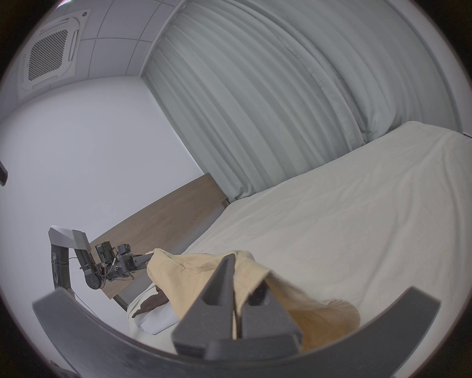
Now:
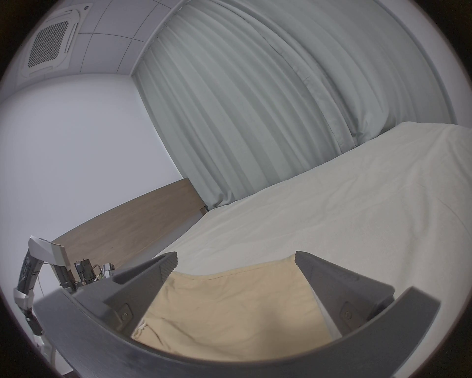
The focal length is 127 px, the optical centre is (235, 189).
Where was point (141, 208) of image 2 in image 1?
[171, 205]
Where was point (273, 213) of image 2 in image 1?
[297, 204]
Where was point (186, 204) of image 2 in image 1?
[209, 198]
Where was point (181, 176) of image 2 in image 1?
[202, 172]
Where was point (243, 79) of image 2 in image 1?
[260, 80]
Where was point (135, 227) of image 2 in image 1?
[167, 222]
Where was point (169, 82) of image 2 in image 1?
[183, 82]
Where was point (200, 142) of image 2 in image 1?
[220, 140]
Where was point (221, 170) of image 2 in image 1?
[241, 165]
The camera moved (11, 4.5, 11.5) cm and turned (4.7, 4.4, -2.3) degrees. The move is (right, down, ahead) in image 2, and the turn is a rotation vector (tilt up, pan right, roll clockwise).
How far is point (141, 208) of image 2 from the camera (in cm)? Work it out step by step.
Same point in image 1: (171, 205)
Lens distortion: too large to triangulate
Depth: about 91.3 cm
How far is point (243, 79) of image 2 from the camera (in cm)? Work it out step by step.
Same point in image 1: (260, 80)
Lens distortion: too large to triangulate
Depth: about 79.9 cm
